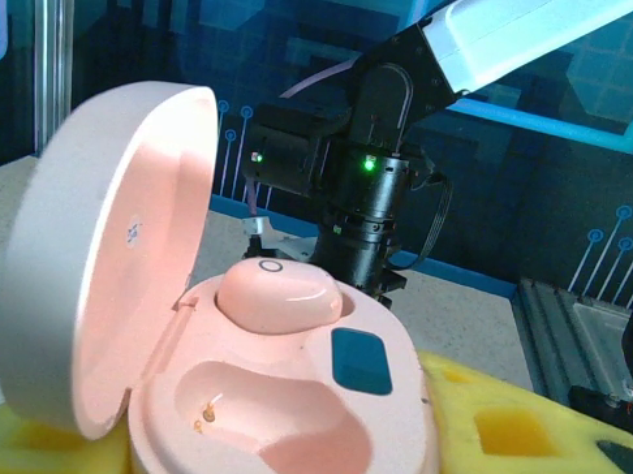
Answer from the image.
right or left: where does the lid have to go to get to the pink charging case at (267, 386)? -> right
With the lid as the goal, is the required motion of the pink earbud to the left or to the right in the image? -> left
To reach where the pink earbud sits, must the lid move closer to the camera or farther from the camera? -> farther
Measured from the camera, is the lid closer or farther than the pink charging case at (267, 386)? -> closer
